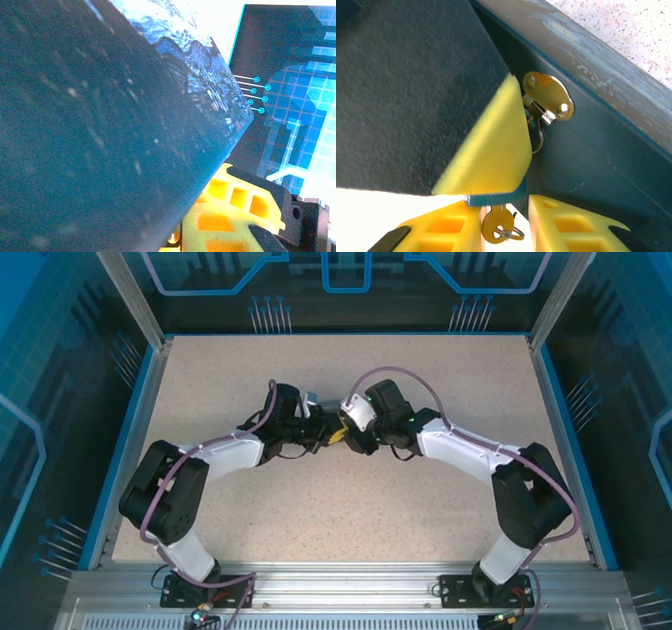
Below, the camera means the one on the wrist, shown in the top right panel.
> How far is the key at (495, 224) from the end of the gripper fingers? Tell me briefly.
The fingertips are 1.5 cm from the key at (495, 224).
